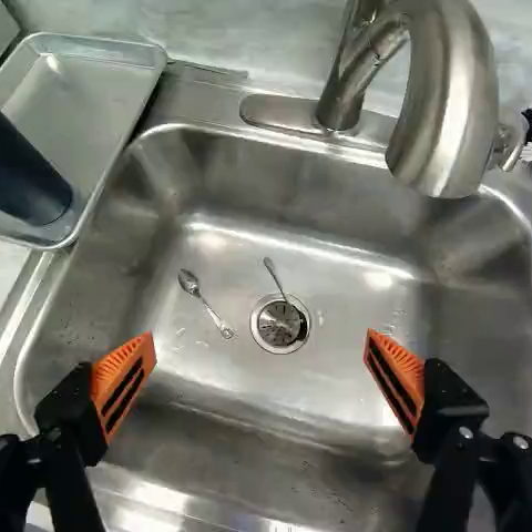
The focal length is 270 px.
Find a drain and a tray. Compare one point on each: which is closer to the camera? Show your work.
Drain: pixel (280, 324), depth ≈ 49.7 cm
Tray: pixel (73, 93), depth ≈ 38.3 cm
Depths: 38.3 < 49.7
Closer to the camera: tray
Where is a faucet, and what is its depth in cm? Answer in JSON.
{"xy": [448, 135], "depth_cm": 12.9}
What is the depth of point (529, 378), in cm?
27.3
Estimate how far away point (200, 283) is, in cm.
51.3
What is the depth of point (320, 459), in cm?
40.7
